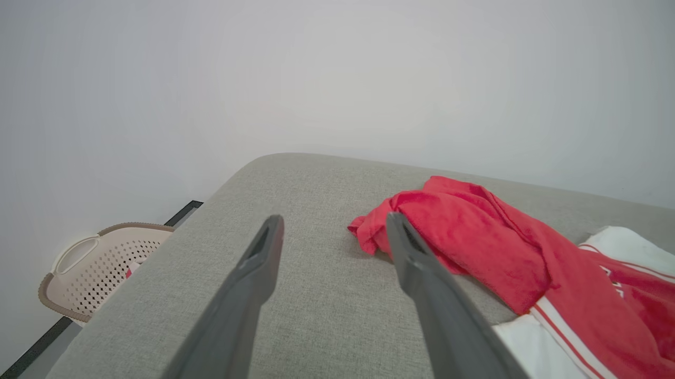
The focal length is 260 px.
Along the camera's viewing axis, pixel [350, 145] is 24.2 in out.
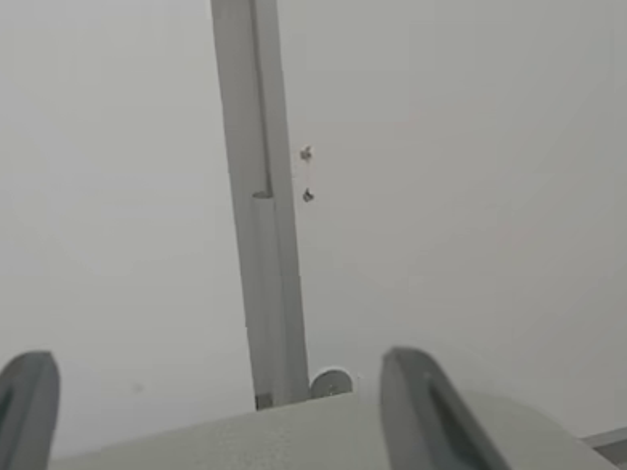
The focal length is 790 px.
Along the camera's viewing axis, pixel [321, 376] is 30.5 in out.
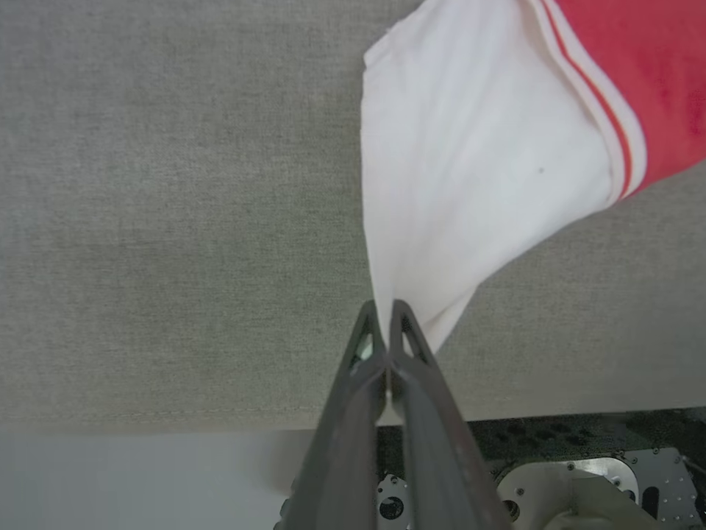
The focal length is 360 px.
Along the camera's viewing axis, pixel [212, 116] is 6.5 in out.
